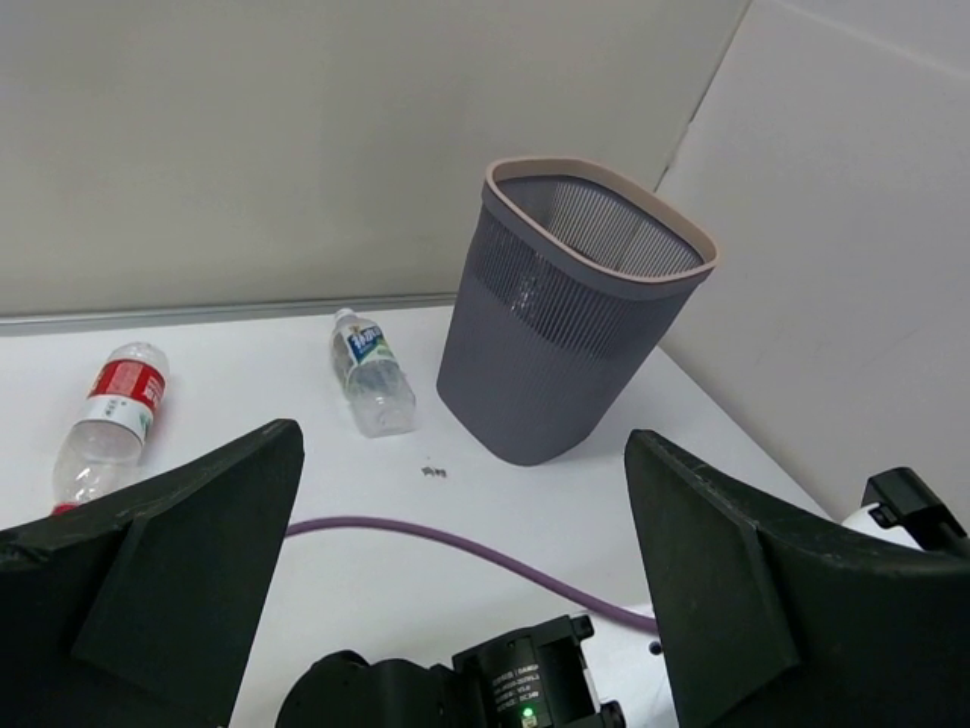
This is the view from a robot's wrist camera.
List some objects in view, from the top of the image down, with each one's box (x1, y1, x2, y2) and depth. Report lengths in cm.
gray trash bin: [438, 158, 718, 466]; 56.7 cm
clear plastic bottle: [330, 309, 415, 437]; 73.4 cm
clear plastic bottle: [53, 343, 168, 513]; 53.2 cm

